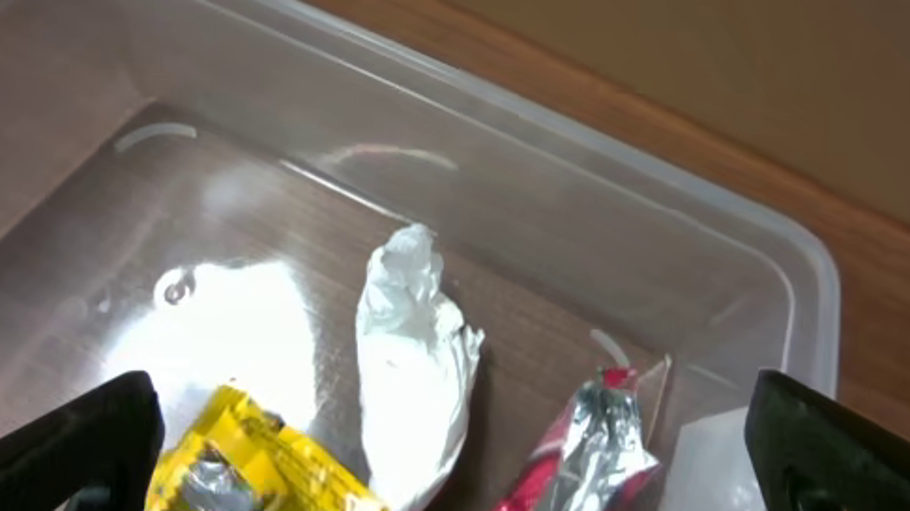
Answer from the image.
Gripper needs to go left or right to reach the tissue? Left.
How far is the tissue beyond where the jaws currently end, along the gripper axis? Use centimetres. No need to be exact. Around 10 cm.
